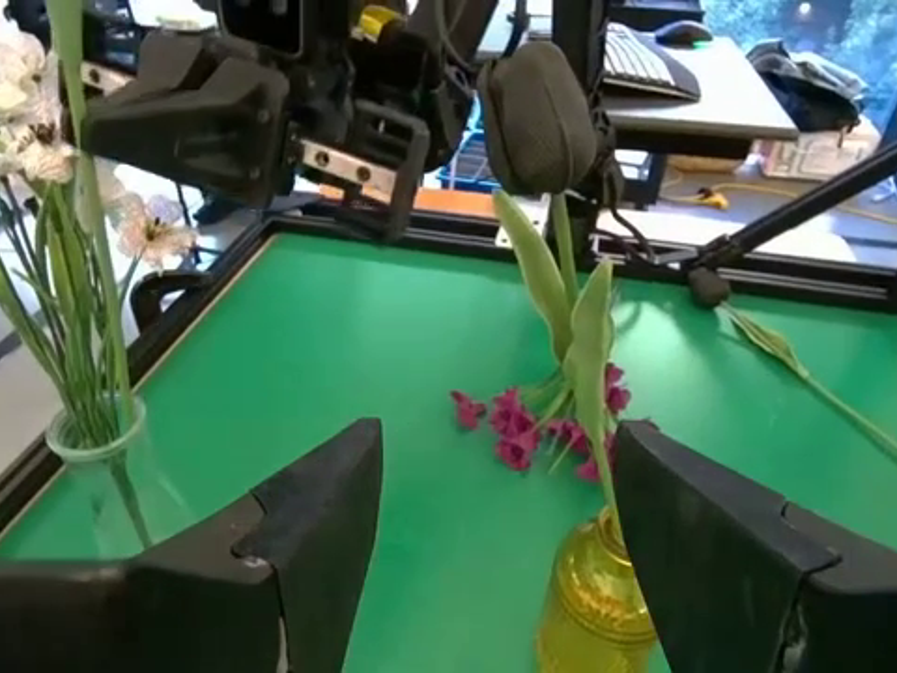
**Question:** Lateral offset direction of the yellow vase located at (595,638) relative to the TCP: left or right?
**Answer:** right

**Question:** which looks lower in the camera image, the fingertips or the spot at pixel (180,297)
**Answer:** the fingertips

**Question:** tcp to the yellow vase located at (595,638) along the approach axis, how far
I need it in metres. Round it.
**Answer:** roughly 0.13 metres

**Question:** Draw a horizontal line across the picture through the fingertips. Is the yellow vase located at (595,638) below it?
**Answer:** yes

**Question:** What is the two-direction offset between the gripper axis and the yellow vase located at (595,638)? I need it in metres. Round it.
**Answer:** 0.06 metres to the right and 0.18 metres down

